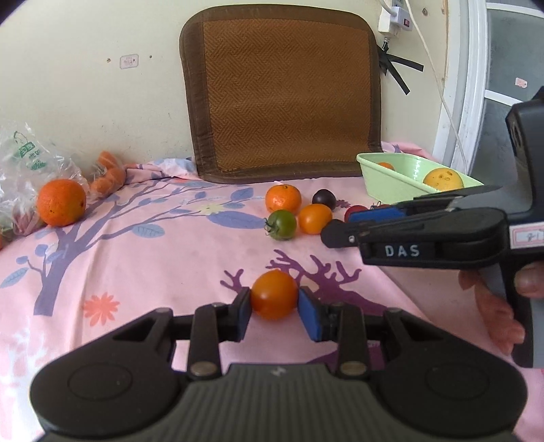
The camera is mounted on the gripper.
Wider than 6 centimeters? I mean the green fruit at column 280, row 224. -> no
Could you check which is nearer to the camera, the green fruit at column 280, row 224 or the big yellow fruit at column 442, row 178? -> Of the big yellow fruit at column 442, row 178 and the green fruit at column 280, row 224, the one nearer the lens is the green fruit.
